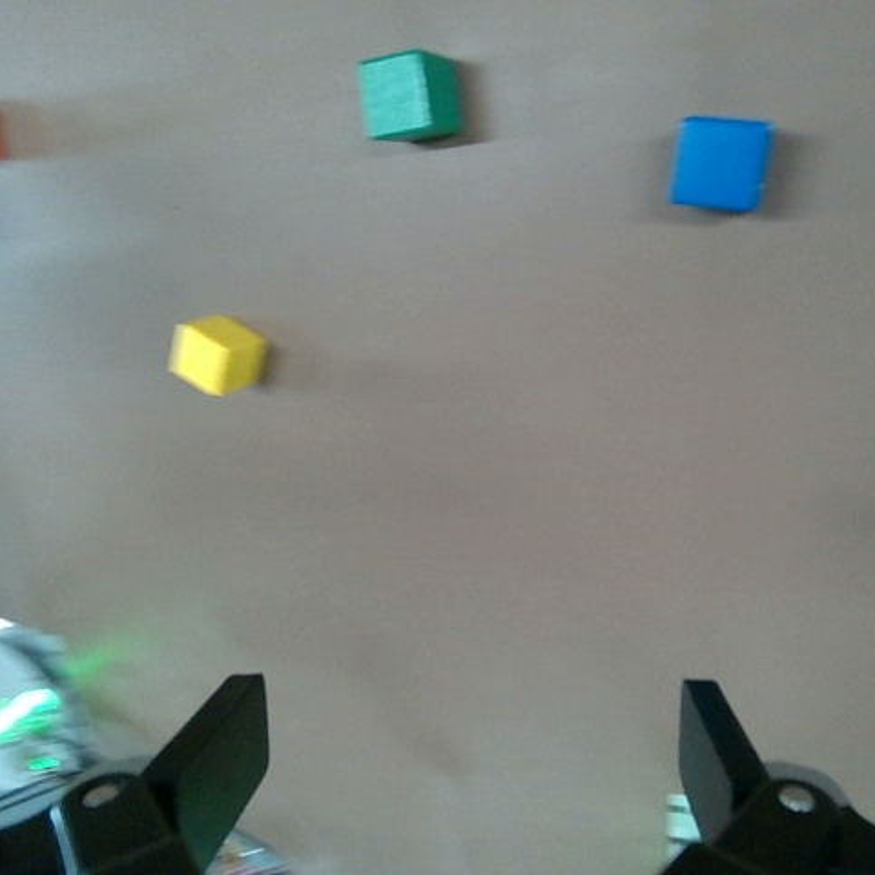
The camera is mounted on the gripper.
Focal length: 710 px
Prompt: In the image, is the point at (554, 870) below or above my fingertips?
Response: below

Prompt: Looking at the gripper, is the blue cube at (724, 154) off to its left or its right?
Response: right

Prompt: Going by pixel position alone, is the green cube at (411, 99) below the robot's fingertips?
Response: no

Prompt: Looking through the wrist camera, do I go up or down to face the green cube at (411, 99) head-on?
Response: up

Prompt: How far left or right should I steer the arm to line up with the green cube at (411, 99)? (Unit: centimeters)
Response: left 6.4

